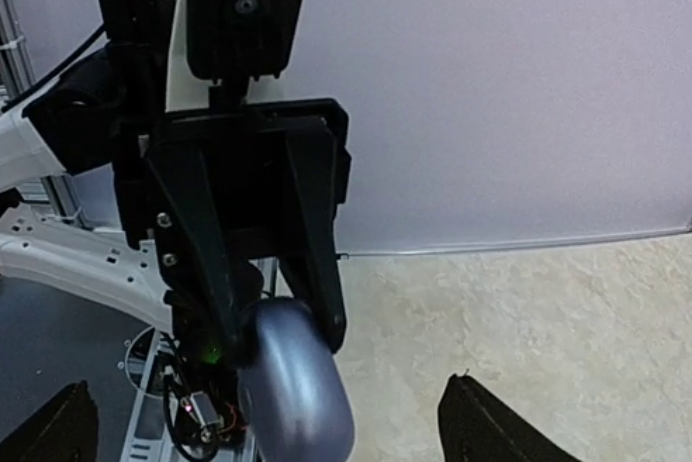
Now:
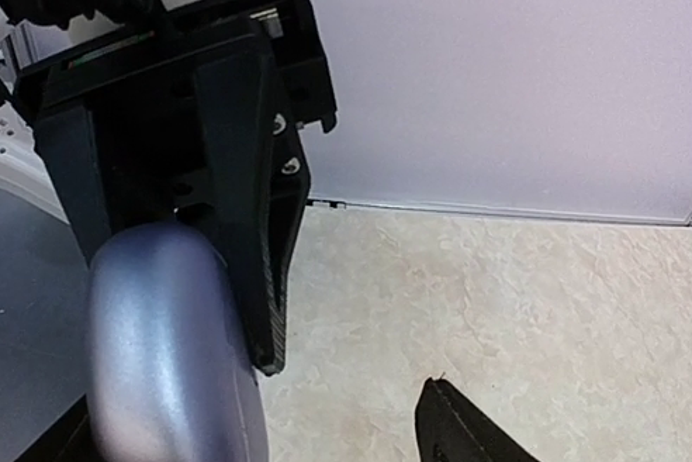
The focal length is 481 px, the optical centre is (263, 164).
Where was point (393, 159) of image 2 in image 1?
[387, 210]
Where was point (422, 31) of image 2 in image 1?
[396, 90]
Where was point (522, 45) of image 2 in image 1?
[491, 89]
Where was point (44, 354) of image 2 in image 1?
hidden
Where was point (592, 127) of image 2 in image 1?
[573, 154]
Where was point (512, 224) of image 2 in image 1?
[507, 256]
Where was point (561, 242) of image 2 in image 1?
[556, 267]
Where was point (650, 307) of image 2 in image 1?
[650, 316]
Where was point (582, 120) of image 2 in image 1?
[562, 149]
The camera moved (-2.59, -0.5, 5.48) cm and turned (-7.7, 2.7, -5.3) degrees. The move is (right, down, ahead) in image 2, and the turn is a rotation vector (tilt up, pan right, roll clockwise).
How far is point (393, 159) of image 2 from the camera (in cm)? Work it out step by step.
In image 1: (387, 210)
Lens distortion: small
With the camera's turn undone = (387, 210) rotated by (7.7, -2.7, 5.3) degrees = (361, 155)
Parallax in x = 361 − 393 = -32 px
Pixels from centre = 361 − 263 = 98 px
Depth = (focal length × move right − pixels from centre × move ahead) / parallax = (481 × (-2.59) − 98 × 5.48) / (-32) = (-1245.79 − 537.04) / (-32) = -1782.83 / (-32) = 55.7 cm
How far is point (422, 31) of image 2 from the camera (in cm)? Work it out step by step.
In image 1: (396, 90)
Lens distortion: too large to triangulate
Depth by eye ≈ 45.3 cm
